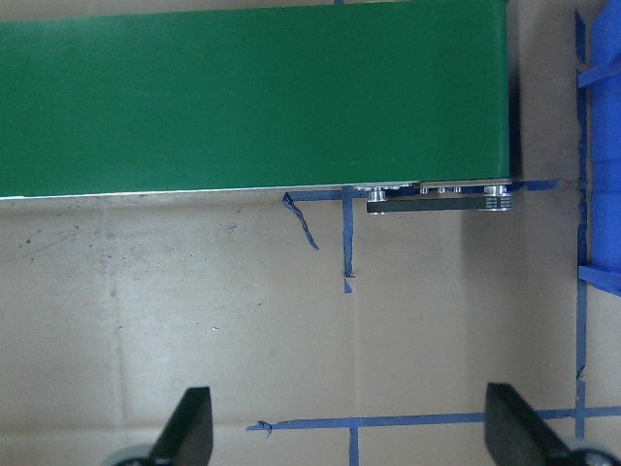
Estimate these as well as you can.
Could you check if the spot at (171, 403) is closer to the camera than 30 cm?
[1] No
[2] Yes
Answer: [1] No
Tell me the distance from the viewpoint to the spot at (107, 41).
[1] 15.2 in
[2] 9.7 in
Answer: [1] 15.2 in
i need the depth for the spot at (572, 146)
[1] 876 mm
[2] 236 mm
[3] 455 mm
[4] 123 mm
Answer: [3] 455 mm
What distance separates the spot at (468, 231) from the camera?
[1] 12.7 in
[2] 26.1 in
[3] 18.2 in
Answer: [3] 18.2 in
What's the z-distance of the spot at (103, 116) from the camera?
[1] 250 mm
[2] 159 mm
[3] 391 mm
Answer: [3] 391 mm
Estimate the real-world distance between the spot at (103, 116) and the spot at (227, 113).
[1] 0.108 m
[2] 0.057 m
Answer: [1] 0.108 m
